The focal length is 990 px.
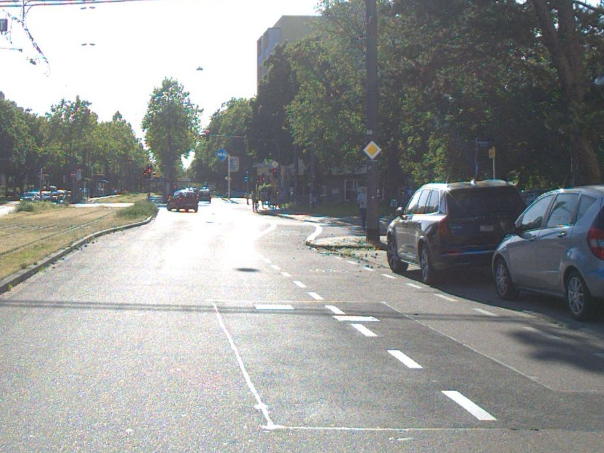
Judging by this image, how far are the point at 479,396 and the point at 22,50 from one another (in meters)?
23.7

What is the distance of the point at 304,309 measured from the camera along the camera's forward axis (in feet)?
43.5

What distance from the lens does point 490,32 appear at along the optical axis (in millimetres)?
30272

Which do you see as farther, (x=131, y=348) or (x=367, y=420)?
(x=131, y=348)

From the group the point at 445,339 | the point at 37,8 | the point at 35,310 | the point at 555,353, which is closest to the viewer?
the point at 555,353

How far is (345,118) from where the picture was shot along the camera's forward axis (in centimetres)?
5414

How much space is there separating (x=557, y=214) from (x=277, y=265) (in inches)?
346

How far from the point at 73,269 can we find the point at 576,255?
400 inches

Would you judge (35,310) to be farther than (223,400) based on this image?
Yes

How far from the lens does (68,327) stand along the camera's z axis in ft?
35.7

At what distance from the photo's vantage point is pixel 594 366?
30.4ft

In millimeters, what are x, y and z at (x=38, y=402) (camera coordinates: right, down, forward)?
(-1879, 1204, 6999)

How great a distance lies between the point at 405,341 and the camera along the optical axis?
1035 centimetres

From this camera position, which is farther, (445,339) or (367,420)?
(445,339)

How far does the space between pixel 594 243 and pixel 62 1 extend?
20431 mm

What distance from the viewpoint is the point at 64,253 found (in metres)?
22.5

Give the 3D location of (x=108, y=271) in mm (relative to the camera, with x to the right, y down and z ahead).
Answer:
(-3659, 822, 18570)

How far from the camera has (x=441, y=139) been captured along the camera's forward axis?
63179mm

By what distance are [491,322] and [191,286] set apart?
5541 millimetres

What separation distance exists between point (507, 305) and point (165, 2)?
58.8 feet

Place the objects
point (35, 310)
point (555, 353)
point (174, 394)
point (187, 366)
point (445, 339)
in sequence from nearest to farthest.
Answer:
point (174, 394) → point (187, 366) → point (555, 353) → point (445, 339) → point (35, 310)

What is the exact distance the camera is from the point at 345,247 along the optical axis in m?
29.2

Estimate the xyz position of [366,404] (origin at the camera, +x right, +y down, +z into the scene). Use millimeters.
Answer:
(456, 1223, 7301)
